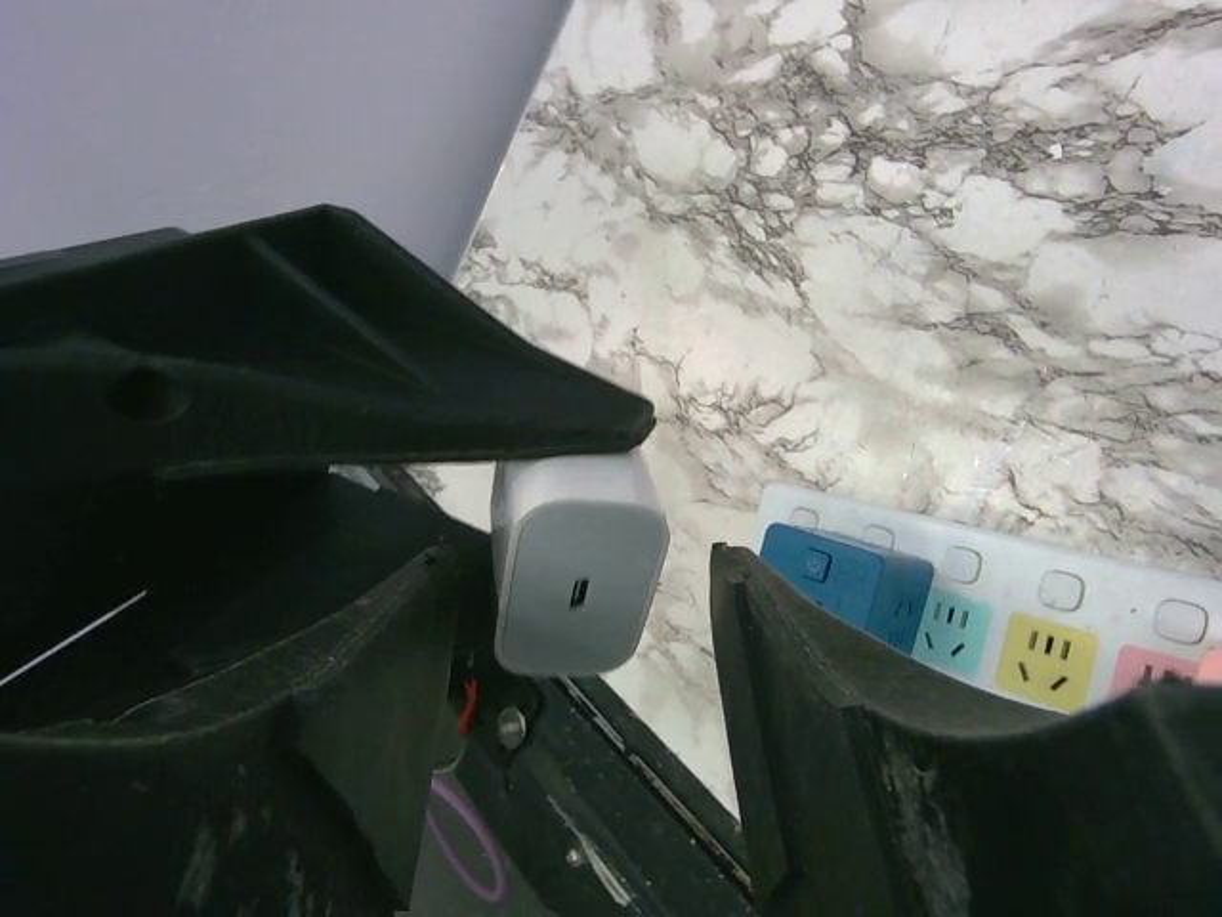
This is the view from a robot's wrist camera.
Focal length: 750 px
Input: Give your best guess for how wide the white charger plug is.
Options: 29mm | 42mm
Output: 29mm
Input: Which is more close to camera, the white power strip or the white charger plug?
Options: the white power strip | the white charger plug
Output: the white charger plug
